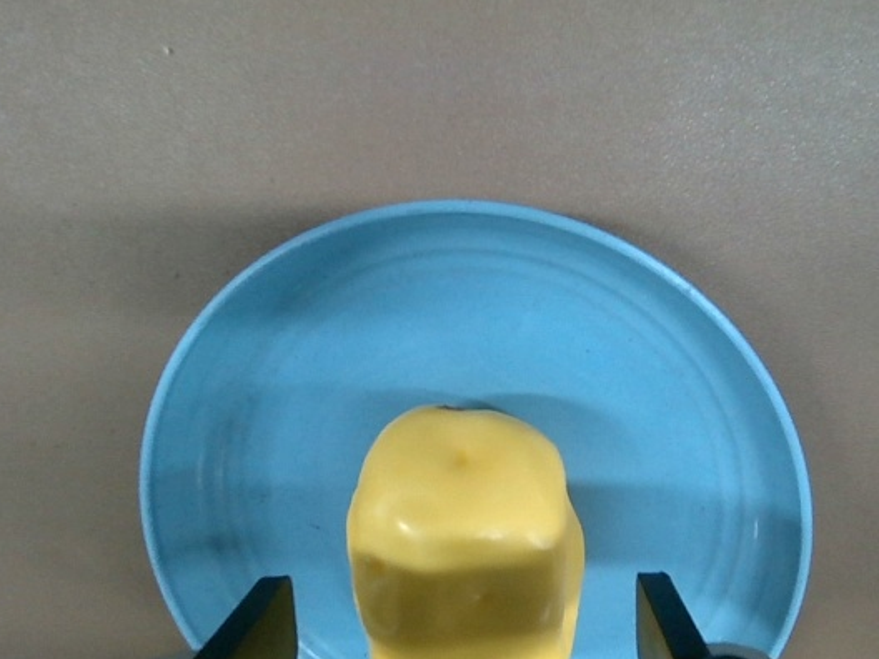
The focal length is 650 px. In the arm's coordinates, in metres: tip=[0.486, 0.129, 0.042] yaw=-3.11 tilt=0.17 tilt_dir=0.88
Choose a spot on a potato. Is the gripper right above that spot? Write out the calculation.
Potato: pixel (465, 571)
Where the gripper would land: (467, 606)
Gap right in the picture: about 0.000 m
Gap up in the picture: about 0.012 m
Picture right, in the arm's axes = (cos(yaw), sin(yaw)) = (cos(-3.11), sin(-3.11)) = (-1.000, -0.032)
Picture up, in the arm's axes = (-sin(yaw), cos(yaw)) = (0.032, -1.000)
Move = gap right * picture right + gap up * picture up = 0.000 * (-1.000, -0.032) + 0.012 * (0.032, -1.000) = (0.000, -0.012) m
Target = tip + move = (0.486, 0.129) + (0.000, -0.012) = (0.486, 0.117) m
Length of the move = sqrt(0.000^2 + (-0.012)^2) = 0.012 m
Lined up (within 0.02 m)? 0.012 < 0.02, so yes
